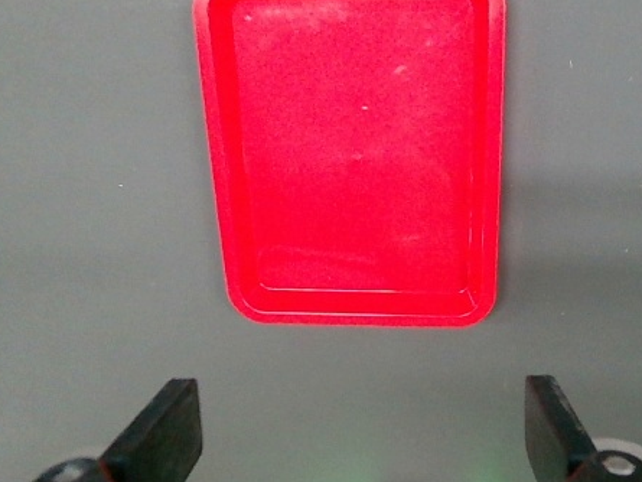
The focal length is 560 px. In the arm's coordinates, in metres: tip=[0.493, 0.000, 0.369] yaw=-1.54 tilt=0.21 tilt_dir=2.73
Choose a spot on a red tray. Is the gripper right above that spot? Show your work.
Red tray: pixel (355, 77)
Spot straight below the gripper: (424, 158)
Gap right in the picture ≈ -0.061 m
Gap up in the picture ≈ 0.076 m
Picture right, in the arm's axes = (cos(yaw), sin(yaw)) = (cos(-1.54), sin(-1.54)) = (0.031, -1.000)
Picture up, in the arm's axes = (-sin(yaw), cos(yaw)) = (1.000, 0.031)
Move = gap right × picture right + gap up × picture up = -0.061 × (0.031, -1.000) + 0.076 × (1.000, 0.031) = (0.074, 0.063) m
Target = tip + move = (0.493, 0.000) + (0.074, 0.063) = (0.567, 0.063) m
Distance to move = √(0.074² + 0.063²) = 0.097 m
Lined up (within 0.02 m)? 0.097 ≥ 0.02, so no
